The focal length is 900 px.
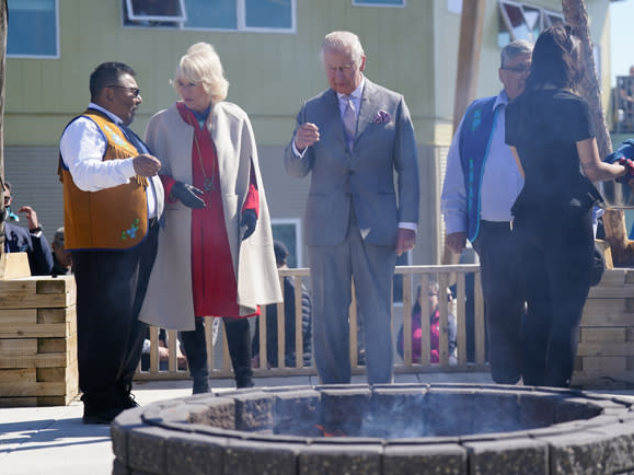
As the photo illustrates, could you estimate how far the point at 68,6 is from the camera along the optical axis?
11605 mm

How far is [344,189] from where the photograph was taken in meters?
4.25

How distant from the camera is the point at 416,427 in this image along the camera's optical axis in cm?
285

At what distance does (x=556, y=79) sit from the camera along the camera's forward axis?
3.71m

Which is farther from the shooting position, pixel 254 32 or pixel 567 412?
pixel 254 32

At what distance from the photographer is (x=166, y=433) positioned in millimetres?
2126

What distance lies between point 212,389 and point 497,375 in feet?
6.47

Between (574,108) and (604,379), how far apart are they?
2312 mm

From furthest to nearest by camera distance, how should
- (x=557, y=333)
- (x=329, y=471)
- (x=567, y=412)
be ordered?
(x=557, y=333) > (x=567, y=412) > (x=329, y=471)

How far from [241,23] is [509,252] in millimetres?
8644

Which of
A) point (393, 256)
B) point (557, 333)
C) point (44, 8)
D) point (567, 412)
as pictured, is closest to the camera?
point (567, 412)

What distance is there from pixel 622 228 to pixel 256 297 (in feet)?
8.43

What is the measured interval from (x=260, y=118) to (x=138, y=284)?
8064 millimetres

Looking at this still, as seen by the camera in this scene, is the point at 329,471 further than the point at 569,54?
No

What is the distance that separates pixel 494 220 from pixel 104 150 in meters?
1.85

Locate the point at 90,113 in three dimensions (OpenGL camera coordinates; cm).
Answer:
(-108, 59, -429)

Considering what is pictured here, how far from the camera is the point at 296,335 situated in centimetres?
603

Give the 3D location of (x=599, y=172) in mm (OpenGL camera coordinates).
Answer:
(1113, 257, -3578)

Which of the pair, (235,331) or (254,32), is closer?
(235,331)

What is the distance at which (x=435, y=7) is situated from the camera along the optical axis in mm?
12430

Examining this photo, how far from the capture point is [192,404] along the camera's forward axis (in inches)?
102

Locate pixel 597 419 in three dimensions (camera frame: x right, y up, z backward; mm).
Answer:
(689, -448, -2232)

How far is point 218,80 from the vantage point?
4.40 metres
